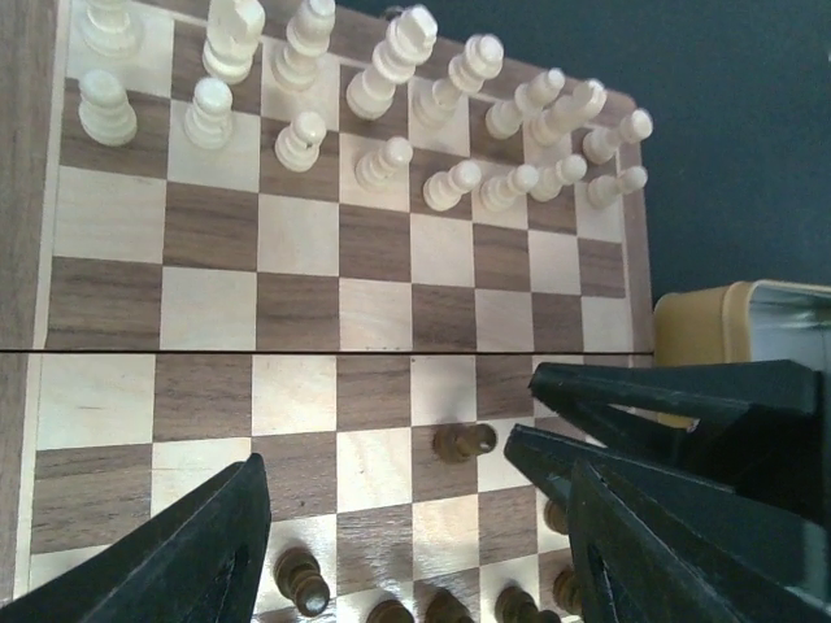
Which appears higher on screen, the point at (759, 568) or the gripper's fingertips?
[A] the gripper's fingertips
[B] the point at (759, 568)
A
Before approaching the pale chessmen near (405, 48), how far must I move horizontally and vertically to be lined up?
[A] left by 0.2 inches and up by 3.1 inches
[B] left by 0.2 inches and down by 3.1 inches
A
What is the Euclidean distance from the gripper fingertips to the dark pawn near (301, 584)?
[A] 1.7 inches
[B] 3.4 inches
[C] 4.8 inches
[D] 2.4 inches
B
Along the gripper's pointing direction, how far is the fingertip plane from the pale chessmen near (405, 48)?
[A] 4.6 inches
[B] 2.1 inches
A
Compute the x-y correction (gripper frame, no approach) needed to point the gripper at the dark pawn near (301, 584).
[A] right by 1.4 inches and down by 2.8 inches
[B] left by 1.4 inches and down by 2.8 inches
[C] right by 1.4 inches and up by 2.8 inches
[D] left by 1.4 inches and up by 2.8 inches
B
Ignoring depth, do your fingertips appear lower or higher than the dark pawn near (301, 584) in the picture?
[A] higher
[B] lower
A
